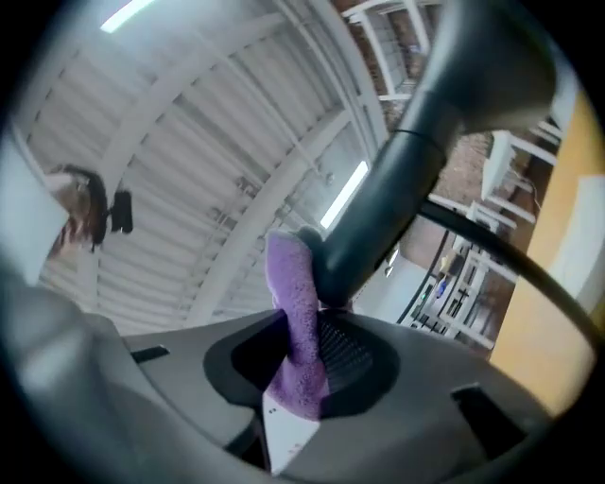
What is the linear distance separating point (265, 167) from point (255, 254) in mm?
1275

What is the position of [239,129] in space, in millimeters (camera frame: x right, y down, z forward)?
(-715, -1218, 1291)

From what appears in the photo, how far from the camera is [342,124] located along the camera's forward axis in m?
1.636

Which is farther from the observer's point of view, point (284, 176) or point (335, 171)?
point (335, 171)

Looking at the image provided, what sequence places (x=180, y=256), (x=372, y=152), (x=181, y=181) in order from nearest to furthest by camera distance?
(x=181, y=181), (x=180, y=256), (x=372, y=152)

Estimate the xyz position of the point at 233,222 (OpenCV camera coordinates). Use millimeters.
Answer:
(-915, -205, 1734)

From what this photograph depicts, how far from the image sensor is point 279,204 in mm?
1665

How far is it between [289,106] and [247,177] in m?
1.106

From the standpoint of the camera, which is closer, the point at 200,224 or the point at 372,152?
the point at 200,224

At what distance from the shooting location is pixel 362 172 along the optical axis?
1916 mm

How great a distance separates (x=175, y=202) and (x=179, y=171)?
1.106ft

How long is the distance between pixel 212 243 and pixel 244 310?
1549 mm

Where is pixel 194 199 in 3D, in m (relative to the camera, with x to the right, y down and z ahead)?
(-1.218, -0.429, 1.333)

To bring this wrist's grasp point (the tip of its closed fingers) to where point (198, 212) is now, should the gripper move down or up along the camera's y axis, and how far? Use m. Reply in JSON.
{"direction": "up", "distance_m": 0.355}

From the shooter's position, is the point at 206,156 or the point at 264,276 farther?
the point at 264,276

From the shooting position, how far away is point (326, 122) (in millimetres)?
1615

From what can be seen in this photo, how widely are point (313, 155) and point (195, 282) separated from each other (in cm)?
234.7

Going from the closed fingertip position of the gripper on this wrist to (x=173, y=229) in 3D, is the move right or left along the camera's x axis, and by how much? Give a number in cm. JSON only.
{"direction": "left", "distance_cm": 148.2}

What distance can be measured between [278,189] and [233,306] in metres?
2.144

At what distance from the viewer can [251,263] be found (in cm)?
215.9

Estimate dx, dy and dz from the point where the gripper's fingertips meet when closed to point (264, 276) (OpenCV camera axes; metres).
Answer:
(-0.687, 0.624, 2.318)

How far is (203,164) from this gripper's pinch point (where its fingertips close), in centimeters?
177.1

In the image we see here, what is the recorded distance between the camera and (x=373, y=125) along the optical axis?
6.348 ft

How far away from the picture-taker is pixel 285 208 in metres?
2.132

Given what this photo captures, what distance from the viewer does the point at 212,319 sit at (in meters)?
2.069

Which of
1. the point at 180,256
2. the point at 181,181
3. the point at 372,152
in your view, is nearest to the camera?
the point at 181,181

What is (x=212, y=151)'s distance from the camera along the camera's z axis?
123.4 centimetres
